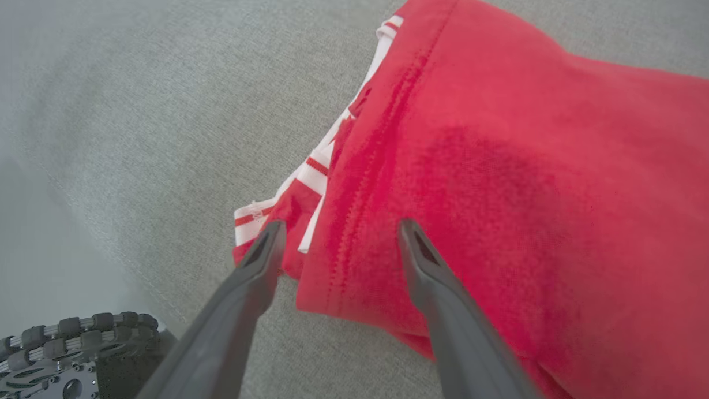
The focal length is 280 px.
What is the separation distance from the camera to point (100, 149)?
19.8 cm

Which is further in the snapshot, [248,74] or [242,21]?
[242,21]

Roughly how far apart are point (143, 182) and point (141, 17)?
154mm

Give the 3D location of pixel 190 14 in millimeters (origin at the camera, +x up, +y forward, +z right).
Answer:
(144, 223, -128)

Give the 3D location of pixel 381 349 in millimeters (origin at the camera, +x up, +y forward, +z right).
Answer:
(-72, 129, 13)

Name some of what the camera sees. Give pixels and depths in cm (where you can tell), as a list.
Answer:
- studded wheel (68, 338): 30.7 cm
- jersey (530, 164)

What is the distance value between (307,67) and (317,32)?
0.03 m

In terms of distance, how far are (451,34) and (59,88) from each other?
0.31m

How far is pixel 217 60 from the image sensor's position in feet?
0.65

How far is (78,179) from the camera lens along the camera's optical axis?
0.20m

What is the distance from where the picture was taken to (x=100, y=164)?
0.638 feet

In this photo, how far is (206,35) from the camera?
21.0 centimetres

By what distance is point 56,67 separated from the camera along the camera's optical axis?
23.7 cm

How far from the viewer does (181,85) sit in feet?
0.65

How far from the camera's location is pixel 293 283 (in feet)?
0.46

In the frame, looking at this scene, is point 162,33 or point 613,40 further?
point 162,33

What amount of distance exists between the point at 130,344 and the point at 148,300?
313 mm

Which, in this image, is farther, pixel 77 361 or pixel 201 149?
pixel 77 361
